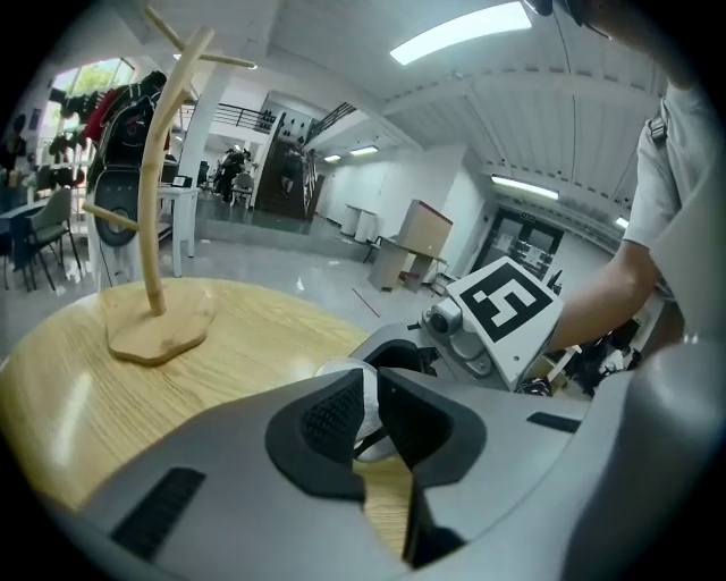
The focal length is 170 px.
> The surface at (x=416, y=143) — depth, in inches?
~107.5 inches.
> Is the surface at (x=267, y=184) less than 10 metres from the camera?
Yes.
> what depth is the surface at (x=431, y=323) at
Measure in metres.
~0.146 metres.
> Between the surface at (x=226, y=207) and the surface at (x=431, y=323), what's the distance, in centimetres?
~445.7 centimetres.
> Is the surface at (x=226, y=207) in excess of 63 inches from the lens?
Yes.
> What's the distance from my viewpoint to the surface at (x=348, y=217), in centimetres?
~421.0 centimetres.
